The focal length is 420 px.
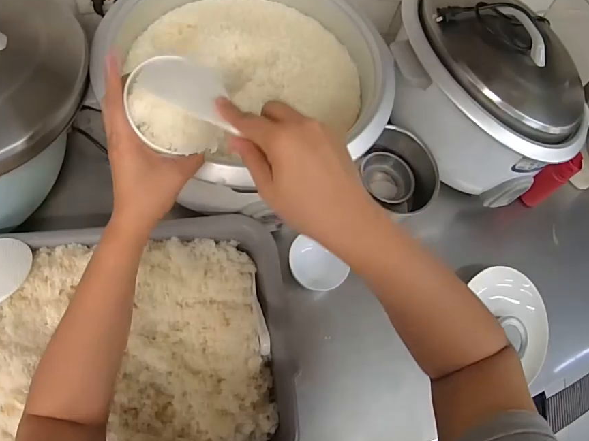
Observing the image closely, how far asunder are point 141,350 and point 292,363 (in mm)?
215

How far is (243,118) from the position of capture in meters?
0.34

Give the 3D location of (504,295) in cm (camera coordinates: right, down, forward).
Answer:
(41.2, 14.2, 72.9)

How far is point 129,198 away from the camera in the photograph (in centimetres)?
37.4

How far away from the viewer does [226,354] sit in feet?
1.82

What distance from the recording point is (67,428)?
0.31 meters

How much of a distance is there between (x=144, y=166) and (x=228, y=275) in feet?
0.87

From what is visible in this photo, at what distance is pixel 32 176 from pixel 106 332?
0.41 m

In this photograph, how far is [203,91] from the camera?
381mm

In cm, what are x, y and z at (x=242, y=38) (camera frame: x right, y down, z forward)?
(-7.6, -30.2, 64.7)

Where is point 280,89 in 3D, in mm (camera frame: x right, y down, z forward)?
(-17, -203, 631)

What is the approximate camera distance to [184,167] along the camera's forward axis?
0.40 meters

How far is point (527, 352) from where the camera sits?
2.330 ft

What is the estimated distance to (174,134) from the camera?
0.37 meters

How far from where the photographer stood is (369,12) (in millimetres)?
879
